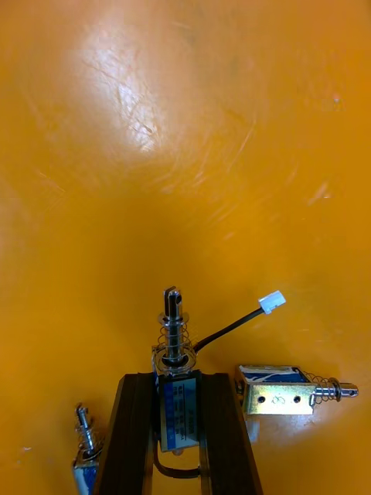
Operator: Give me a length estimate for the white plug. In centimeters, please.
Robot: around 1cm
Operator: Depth to the white plug, please. In centimeters, please.
Robot: Approximately 13cm.
